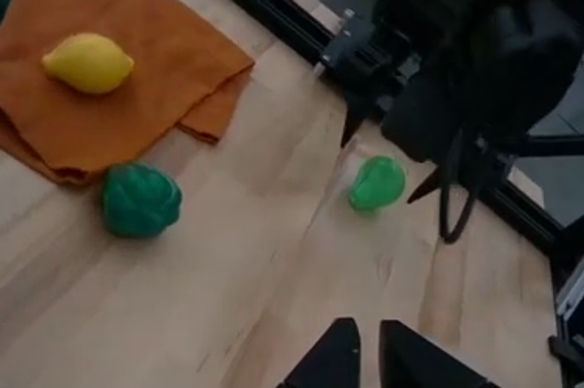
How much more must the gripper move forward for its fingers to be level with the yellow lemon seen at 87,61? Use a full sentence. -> The approach-axis offset between the TCP and the yellow lemon seen at 87,61 is 29.4cm.
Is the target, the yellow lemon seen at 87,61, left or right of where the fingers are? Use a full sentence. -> To line up with the yellow lemon seen at 87,61, the gripper must shift left.
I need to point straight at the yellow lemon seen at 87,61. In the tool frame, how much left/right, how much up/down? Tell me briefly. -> The gripper should go 18.3cm to the left and 6.9cm up.
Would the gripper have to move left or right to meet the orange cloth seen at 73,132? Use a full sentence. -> The lateral correction needed for the orange cloth seen at 73,132 is to the left.
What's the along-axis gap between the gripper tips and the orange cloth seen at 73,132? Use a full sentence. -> The forward distance from the fingertips along the gripper's axis to the orange cloth seen at 73,132 is 26.7cm.
